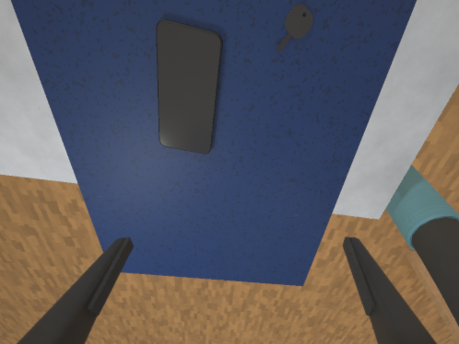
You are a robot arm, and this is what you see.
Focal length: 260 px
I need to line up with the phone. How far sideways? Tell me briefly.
72 mm to the left, more or less.

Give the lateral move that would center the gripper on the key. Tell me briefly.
Roughly 48 mm to the right for the key.

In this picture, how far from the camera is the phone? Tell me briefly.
Roughly 296 mm.

